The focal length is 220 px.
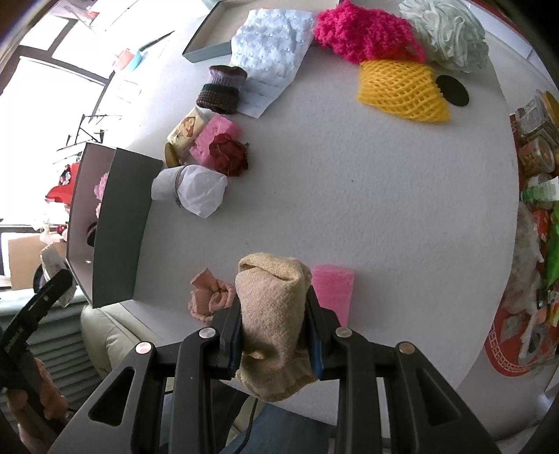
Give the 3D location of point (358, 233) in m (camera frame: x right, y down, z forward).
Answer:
(0.084, -0.004, 0.205)

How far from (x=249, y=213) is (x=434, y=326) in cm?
25.0

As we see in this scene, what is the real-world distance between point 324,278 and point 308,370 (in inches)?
4.81

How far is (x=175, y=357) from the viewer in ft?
0.216

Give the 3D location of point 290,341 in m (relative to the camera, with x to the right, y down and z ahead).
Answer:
(0.007, 0.042, 0.081)

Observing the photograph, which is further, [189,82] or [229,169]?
[189,82]

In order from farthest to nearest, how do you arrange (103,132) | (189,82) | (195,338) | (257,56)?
(103,132) → (189,82) → (257,56) → (195,338)

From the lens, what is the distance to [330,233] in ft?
0.705

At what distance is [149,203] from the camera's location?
0.314 metres

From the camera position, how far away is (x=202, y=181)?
0.220 metres

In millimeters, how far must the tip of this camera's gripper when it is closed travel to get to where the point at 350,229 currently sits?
118

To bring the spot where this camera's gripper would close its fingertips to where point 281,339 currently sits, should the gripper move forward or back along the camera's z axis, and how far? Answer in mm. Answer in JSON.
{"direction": "back", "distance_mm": 50}

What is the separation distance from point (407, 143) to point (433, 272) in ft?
0.455

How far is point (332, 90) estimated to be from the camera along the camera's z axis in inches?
8.16

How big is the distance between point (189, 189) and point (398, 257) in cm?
23.2

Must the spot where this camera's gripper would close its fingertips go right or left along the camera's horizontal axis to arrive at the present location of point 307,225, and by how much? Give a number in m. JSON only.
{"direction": "right", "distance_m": 0.033}

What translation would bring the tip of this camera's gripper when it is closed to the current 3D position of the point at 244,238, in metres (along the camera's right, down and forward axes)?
(-0.036, -0.036, 0.120)

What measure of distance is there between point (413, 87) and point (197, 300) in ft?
1.104

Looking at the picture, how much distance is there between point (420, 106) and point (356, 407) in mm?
257

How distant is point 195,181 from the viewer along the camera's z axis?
21.9 cm

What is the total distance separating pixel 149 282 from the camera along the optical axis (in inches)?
12.53

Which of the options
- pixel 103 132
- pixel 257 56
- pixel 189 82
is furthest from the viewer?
pixel 103 132

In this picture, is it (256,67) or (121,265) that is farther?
(121,265)

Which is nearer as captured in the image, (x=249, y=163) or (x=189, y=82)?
(x=249, y=163)

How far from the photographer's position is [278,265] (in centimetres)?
9.5

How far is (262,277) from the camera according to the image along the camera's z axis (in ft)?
0.305

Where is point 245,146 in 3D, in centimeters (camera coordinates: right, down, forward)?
(-3.6, -11.4, 24.8)
